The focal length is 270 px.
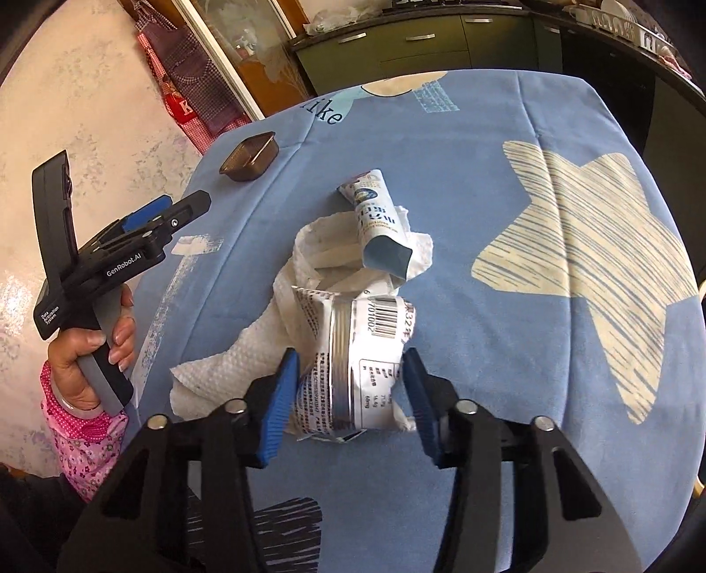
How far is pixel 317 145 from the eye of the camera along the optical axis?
0.925 feet

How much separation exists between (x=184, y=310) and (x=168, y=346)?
38mm

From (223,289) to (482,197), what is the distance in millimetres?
215

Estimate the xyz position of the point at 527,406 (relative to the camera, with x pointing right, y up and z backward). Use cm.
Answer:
(8.3, -5.4, -9.7)

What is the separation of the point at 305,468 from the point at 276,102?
1262 millimetres

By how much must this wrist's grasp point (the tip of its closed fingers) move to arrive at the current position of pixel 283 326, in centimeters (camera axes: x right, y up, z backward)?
(-4.0, 1.4, -2.9)

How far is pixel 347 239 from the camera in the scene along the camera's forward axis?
18.1cm

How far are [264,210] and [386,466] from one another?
0.236 m

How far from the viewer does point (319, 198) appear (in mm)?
227

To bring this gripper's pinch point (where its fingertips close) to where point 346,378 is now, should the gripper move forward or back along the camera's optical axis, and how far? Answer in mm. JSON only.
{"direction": "back", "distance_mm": 24}

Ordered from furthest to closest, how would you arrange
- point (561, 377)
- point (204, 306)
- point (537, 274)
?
point (204, 306), point (537, 274), point (561, 377)

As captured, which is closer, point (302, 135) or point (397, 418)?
point (397, 418)

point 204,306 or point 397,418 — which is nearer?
point 397,418

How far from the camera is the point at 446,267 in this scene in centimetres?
15.0

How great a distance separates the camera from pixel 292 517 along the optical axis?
0.349 feet

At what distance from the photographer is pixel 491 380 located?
0.111 metres

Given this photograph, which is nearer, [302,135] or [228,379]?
[228,379]

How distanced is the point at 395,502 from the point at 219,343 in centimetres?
16.2

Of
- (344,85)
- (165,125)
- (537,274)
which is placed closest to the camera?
(537,274)

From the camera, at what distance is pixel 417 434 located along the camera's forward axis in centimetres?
11.2

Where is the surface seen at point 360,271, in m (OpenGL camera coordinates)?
(0.006, 0.011, -0.163)

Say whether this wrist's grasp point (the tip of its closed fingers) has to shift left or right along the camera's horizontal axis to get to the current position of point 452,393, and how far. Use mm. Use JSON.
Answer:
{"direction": "right", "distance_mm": 34}

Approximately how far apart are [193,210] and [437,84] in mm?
306

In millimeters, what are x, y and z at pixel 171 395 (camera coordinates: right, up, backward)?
(-123, -73, -147)

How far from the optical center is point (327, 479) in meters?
0.114

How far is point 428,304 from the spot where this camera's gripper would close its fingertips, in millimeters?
52

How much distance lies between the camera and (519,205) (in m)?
0.151
